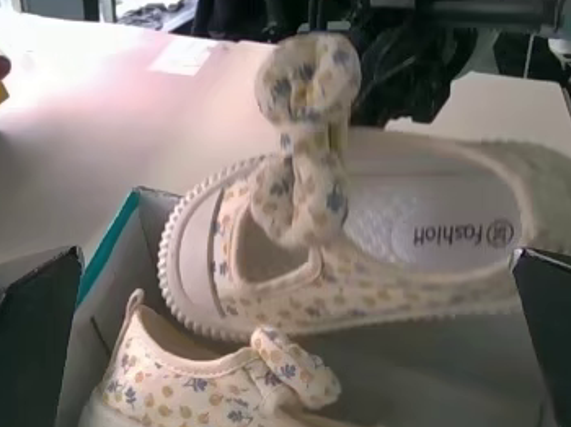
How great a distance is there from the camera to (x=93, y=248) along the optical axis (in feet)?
1.416

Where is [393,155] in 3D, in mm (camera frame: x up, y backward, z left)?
(19, -218, -36)

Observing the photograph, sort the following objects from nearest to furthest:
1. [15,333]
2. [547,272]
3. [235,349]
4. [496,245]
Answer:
[15,333] → [547,272] → [496,245] → [235,349]

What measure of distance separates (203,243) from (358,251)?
0.223 ft

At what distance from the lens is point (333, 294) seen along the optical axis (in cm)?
22.8

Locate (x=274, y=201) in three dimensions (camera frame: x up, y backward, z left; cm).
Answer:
(0.4, -22.0, 0.4)

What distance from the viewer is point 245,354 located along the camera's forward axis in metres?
0.238

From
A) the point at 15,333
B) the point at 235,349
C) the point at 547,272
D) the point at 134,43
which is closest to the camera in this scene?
the point at 15,333

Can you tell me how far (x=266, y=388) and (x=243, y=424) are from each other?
0.051 feet

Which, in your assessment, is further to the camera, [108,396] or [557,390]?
[108,396]

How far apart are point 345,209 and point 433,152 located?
0.034m

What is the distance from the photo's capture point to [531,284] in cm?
10.1

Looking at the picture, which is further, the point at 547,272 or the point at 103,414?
the point at 103,414

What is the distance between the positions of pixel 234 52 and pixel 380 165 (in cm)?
55.6

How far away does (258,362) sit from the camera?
0.236 meters

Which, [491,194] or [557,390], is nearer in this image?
[557,390]

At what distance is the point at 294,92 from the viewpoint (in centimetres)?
21.1

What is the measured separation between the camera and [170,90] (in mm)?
646

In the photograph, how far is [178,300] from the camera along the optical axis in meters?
0.260

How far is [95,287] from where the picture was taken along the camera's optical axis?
27.5cm

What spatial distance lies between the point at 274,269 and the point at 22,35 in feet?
2.037

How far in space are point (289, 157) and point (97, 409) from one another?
0.128m

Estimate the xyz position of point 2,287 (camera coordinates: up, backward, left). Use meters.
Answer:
(-0.009, -0.075, 0.034)
